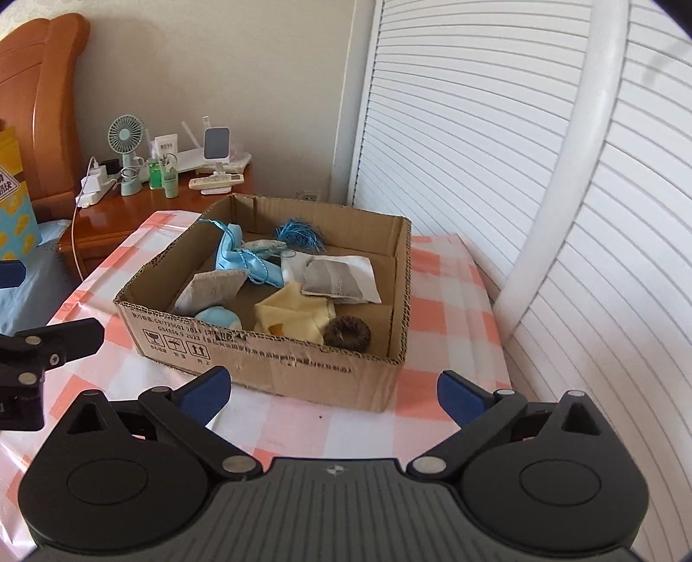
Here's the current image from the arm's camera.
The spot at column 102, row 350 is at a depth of 288 millimetres.
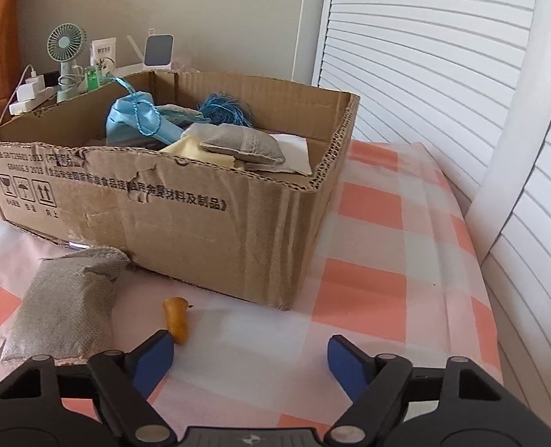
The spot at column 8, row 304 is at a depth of 153 millimetres.
